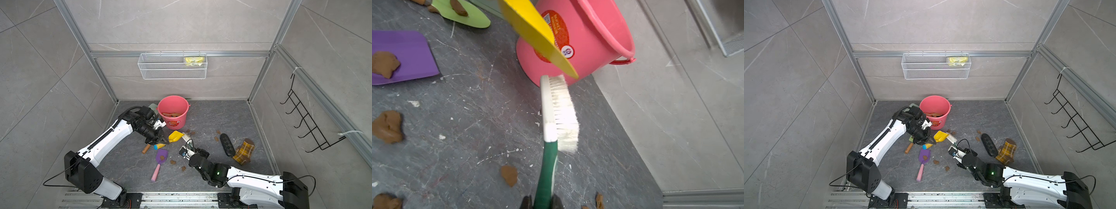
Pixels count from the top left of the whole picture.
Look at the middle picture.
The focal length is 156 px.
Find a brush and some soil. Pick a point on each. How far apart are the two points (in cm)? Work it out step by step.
Brush: pixel (548, 129), depth ≈ 11.0 cm
Soil: pixel (386, 126), depth ≈ 16.8 cm
Offset in the image plane ≈ 17.3 cm
Depth offset = 16.8 − 11.0 = 5.8 cm
Total distance = √(offset in the image plane² + depth offset²) = √(17.3² + 5.8²) = 18.2 cm
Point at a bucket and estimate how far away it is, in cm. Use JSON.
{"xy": [594, 23], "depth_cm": 20.9}
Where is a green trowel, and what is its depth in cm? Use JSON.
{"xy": [476, 18], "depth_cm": 30.9}
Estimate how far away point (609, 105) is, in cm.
58.0
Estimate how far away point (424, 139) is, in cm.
19.3
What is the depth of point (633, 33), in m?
0.490
